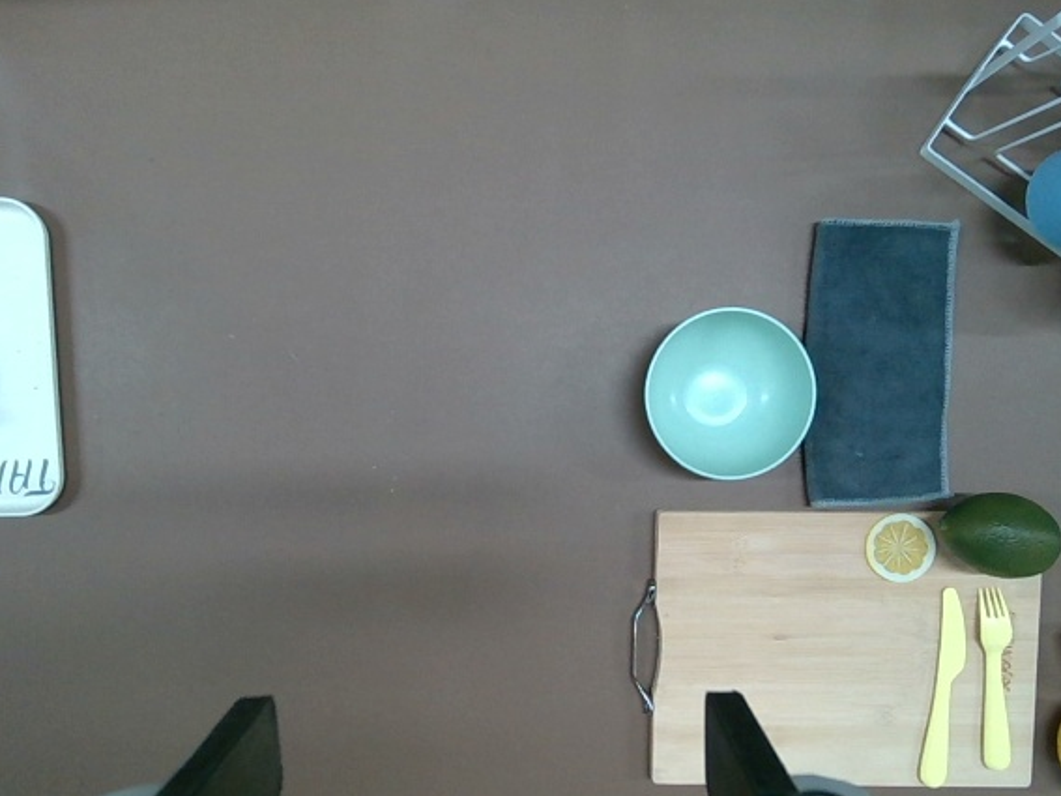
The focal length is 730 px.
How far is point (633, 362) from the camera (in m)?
0.608
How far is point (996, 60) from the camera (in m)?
0.588
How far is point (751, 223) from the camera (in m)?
0.600
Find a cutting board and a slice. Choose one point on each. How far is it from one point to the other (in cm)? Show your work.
Cutting board: at (775, 615), depth ≈ 61.0 cm
Slice: at (901, 542), depth ≈ 60.4 cm
Gap in the image plane ≈ 12.1 cm
Depth gap = 61.0 - 60.4 = 0.6 cm
Distance = √(gap in the image plane² + depth gap²) = √(12.1² + 0.6²) = 12.1 cm
